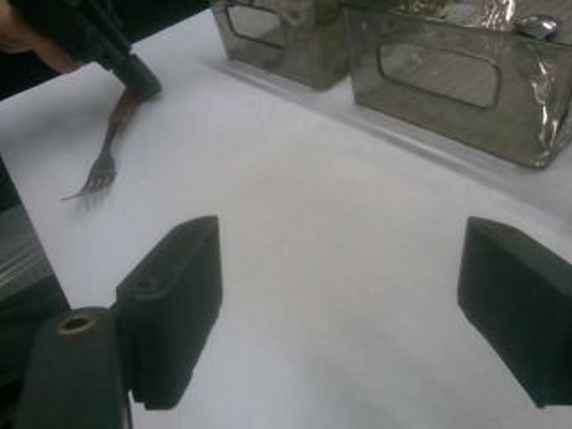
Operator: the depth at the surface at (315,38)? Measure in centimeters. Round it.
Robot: 30 centimeters.
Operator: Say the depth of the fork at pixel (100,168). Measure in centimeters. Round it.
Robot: 32 centimeters.
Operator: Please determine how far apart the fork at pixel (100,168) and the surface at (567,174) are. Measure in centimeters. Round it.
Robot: 33 centimeters.
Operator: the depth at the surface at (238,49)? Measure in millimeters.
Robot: 389 millimeters.
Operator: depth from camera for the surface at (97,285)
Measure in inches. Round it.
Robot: 9 inches.
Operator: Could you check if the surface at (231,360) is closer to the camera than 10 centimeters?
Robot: No.
